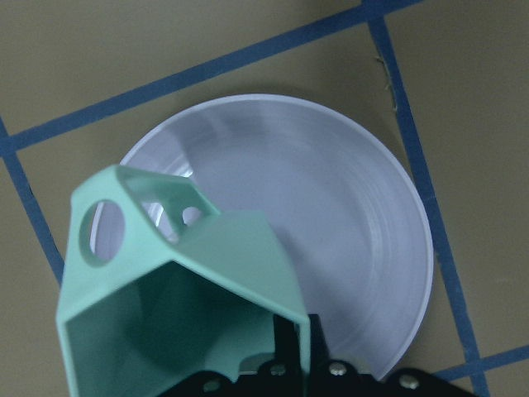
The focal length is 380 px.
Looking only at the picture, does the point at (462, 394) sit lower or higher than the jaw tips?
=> Lower
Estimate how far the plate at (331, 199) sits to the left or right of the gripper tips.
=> Right: 2.7 centimetres
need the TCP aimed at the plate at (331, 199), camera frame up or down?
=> Up
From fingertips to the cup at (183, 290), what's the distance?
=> Around 7.7 centimetres
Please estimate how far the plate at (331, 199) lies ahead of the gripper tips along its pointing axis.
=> Around 8.2 centimetres
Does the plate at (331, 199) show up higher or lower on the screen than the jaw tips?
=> Higher
